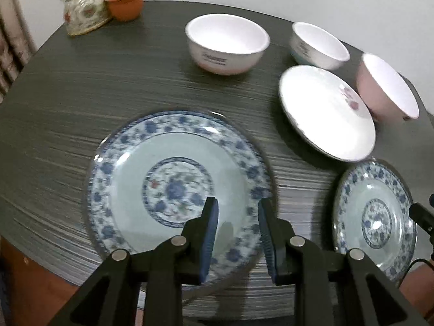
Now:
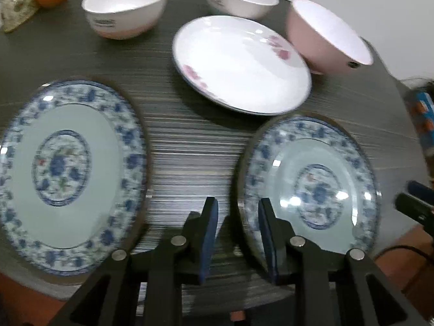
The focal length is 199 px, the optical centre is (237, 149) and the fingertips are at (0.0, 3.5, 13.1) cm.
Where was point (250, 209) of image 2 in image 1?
[338, 232]
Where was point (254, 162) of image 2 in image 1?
[342, 196]
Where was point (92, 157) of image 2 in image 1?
[214, 186]
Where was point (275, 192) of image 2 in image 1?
[351, 219]
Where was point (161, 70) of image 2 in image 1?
[259, 111]
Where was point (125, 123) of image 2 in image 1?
[249, 160]
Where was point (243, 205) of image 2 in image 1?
[336, 229]
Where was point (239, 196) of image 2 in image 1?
[334, 222]
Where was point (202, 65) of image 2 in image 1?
[298, 112]
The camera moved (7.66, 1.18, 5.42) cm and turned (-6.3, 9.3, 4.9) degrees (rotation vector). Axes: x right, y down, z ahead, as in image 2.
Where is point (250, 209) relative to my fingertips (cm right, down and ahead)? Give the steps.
Match in image 1: (338, 232)
Lens distortion: too large to triangulate
Depth by eye ~ 15.8 cm
Right of the camera ~ 1.1 cm
Down from the camera ~ 4.9 cm
From the fingertips = (right, down, depth) - fingertips = (1.1, 4.9, 15.8) - (0.0, 3.5, 13.1) = (1.1, 1.4, 2.7) cm
Between the fingers? no
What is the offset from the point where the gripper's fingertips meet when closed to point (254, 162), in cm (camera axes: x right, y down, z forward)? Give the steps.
Match in image 1: (342, 196)
Lens distortion: too large to triangulate
Depth by eye ~ 17.6 cm
Right of the camera = (x - centre x) * depth / focal length = (254 - 237) * 17.6 / 199 = 1.5 cm
Down from the camera = (y - centre y) * depth / focal length = (162 - 149) * 17.6 / 199 = 1.1 cm
From the fingertips = (right, down, depth) - fingertips = (1.5, 1.1, 17.6) - (0.0, 3.5, 13.1) = (1.5, -2.4, 4.5) cm
Between the fingers? no
